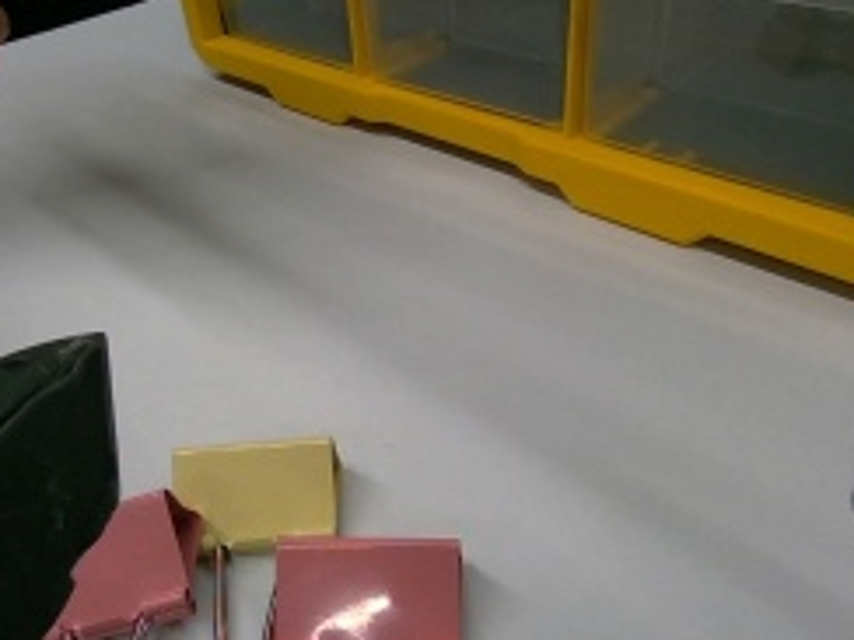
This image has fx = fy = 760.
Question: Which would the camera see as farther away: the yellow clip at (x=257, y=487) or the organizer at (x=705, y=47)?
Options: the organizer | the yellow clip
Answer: the organizer

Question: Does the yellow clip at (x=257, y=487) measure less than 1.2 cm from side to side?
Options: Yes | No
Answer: No

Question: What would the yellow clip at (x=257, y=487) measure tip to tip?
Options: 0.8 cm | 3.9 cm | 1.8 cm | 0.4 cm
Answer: 3.9 cm

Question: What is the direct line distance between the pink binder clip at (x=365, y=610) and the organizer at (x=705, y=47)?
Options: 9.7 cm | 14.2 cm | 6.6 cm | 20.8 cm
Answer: 20.8 cm

